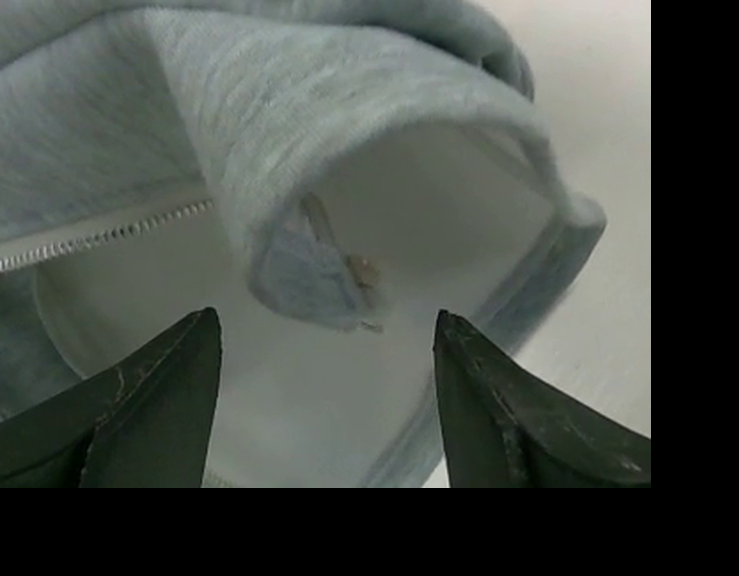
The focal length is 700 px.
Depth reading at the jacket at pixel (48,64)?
roughly 15.3 cm
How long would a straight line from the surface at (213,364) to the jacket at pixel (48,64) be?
roughly 7.5 cm
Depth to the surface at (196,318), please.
roughly 14.3 cm
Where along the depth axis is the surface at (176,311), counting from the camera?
roughly 33.1 cm
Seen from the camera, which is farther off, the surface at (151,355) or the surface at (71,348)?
the surface at (71,348)
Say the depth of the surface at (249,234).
roughly 12.8 cm
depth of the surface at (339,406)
roughly 31.2 cm
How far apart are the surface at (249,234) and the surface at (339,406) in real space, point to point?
roughly 20.0 cm
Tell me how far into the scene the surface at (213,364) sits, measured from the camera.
roughly 15.4 cm
